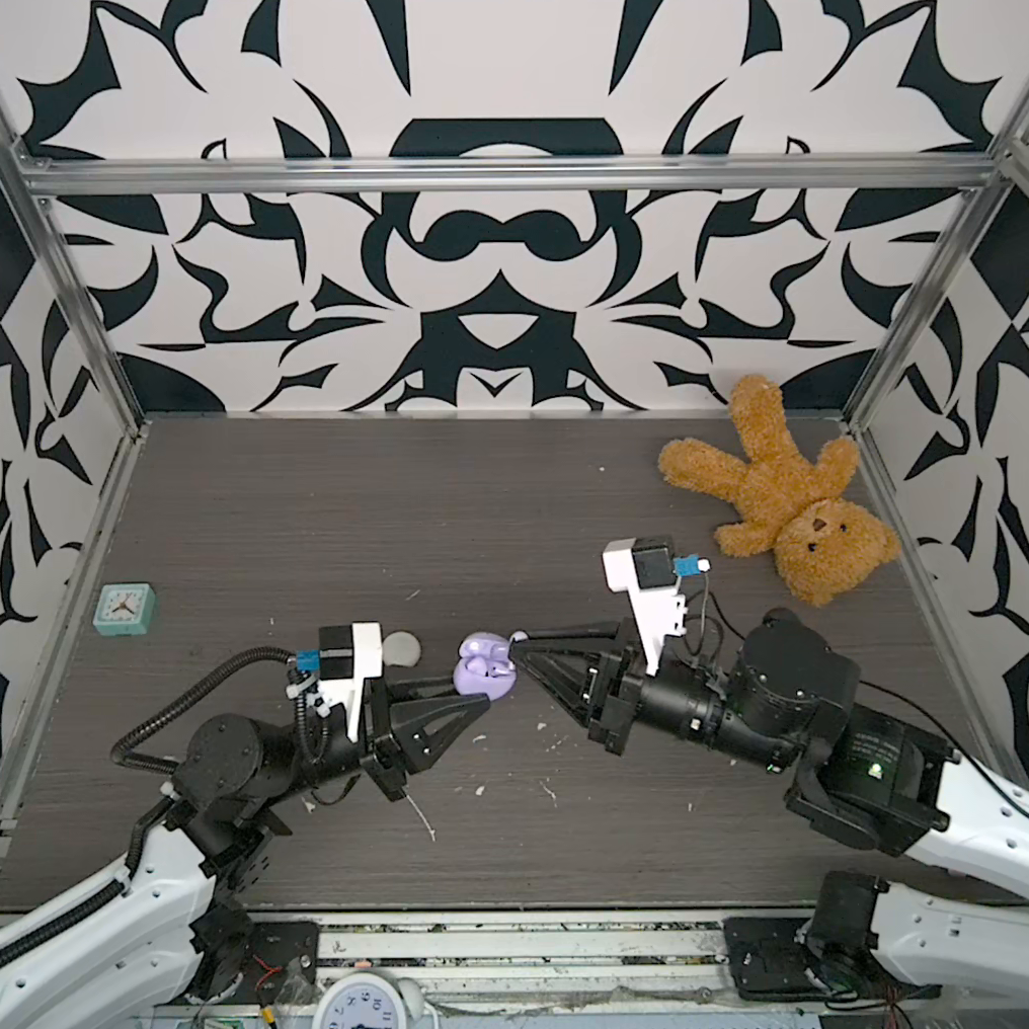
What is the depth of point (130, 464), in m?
1.222
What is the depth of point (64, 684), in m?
0.959
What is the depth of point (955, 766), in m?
0.490
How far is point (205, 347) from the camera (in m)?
1.182
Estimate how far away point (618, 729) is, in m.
0.539
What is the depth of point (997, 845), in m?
0.460
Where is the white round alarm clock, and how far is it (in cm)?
(369, 1028), 69.7 cm
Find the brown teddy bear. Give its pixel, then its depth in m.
(827, 548), 0.981 m
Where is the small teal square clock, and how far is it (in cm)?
(128, 608), 99.0 cm
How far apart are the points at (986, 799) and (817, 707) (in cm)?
12.5
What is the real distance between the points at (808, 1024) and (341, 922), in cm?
46.1
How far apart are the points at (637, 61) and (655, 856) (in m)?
0.881
